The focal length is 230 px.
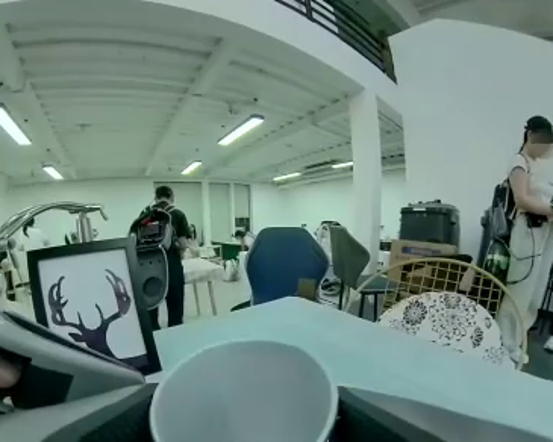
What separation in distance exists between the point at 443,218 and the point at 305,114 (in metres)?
2.596

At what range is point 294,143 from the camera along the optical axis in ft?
15.593

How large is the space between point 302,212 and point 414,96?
3442 millimetres

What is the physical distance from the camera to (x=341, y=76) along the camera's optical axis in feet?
7.398

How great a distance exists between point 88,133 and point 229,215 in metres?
3.266

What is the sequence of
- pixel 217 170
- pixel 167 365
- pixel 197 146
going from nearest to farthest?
pixel 167 365 < pixel 197 146 < pixel 217 170

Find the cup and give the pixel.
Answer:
(243, 420)

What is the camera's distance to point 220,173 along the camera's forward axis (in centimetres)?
524.8

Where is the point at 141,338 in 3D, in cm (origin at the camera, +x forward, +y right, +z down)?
(24.8, -18.3, 15.3)

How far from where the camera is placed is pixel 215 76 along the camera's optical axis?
2.213 meters

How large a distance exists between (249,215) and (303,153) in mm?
1848

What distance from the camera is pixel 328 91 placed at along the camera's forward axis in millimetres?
3017

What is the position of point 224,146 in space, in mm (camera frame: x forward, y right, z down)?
(4696, -1020, -1564)

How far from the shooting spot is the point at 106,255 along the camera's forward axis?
258 millimetres

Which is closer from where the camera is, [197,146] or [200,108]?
[200,108]

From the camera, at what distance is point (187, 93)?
2661mm

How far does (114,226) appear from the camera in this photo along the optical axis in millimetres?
4655

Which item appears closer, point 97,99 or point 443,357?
point 443,357
